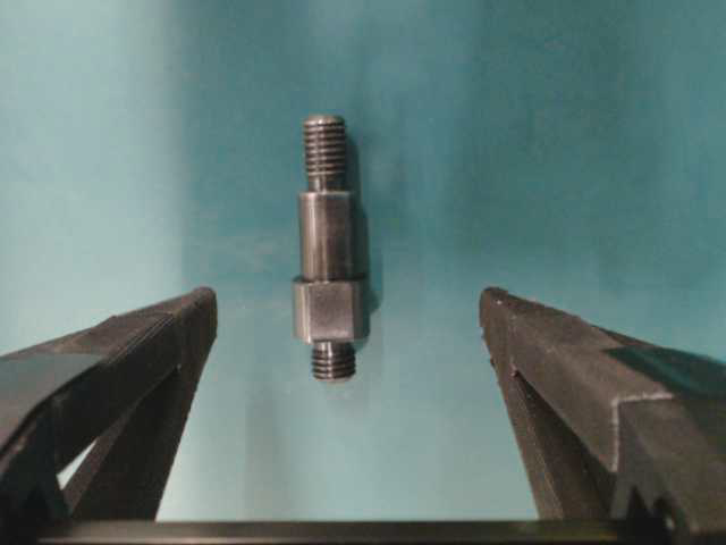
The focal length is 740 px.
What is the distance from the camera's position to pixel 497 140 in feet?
0.588

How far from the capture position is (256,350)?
0.189m

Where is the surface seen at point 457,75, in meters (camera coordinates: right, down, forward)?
(0.024, -0.050, 0.177)

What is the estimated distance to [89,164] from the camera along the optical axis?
0.585ft

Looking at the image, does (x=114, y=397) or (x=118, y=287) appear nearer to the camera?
(x=114, y=397)

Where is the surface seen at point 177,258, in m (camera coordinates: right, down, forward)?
(-0.045, -0.006, 0.182)

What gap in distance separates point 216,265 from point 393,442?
6.6cm

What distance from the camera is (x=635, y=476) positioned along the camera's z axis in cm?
8.0

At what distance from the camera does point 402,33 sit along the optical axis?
0.175 metres

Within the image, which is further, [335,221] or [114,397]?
[335,221]

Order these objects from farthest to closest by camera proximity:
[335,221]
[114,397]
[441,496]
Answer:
1. [441,496]
2. [335,221]
3. [114,397]

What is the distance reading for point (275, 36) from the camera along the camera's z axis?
172 millimetres

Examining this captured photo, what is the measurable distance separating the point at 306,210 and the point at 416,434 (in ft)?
0.224

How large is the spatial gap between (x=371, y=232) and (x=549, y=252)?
0.149 feet

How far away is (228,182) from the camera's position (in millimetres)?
178

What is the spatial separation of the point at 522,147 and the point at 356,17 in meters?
0.050

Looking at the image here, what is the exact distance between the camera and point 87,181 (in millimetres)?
179
